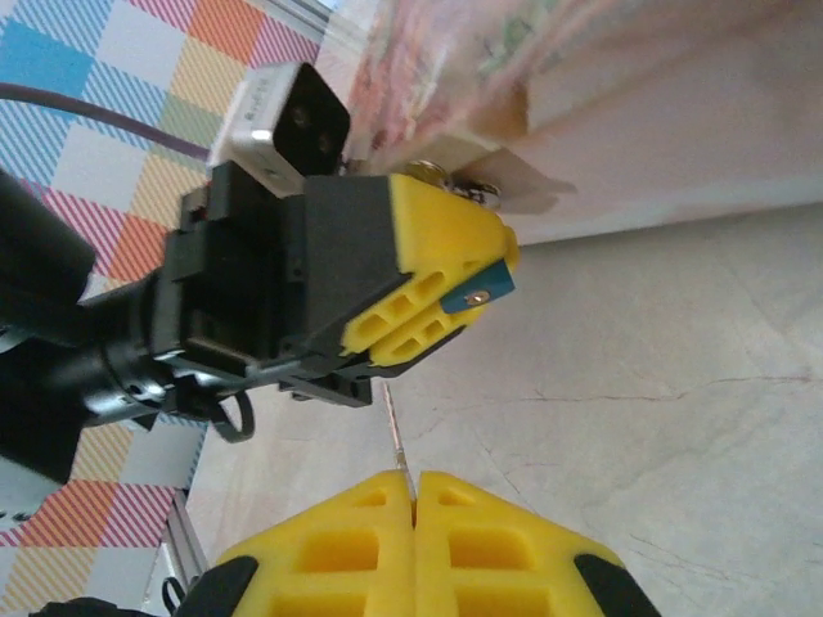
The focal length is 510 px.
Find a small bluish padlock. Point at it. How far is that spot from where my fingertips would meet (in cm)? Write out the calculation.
Where the fingertips would meet: at (413, 500), depth ≈ 9.3 cm
Small bluish padlock: at (502, 275), depth ≈ 15.9 cm
Ahead = object depth - fingertip depth = 15.9 - 9.3 = 6.6 cm
Right of the fingertips ≈ 2.9 cm
Down from the fingertips ≈ -4.6 cm
Straight-line distance = sqrt(ahead^2 + right^2 + down^2) = sqrt(6.6^2 + 2.9^2 + (-4.6)^2) = 8.6 cm
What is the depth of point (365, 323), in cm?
16.0
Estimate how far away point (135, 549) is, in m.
0.687
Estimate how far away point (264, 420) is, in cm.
49.3
